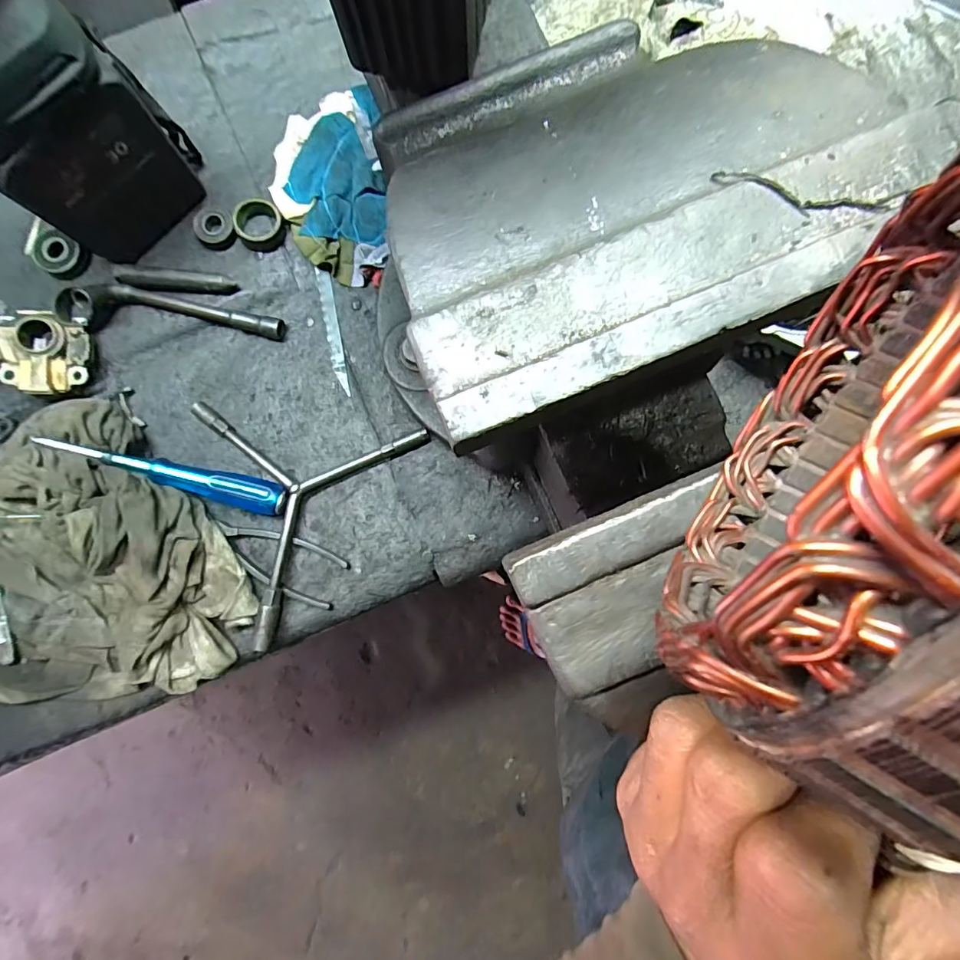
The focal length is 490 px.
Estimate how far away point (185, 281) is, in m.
0.416
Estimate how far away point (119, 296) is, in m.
0.396
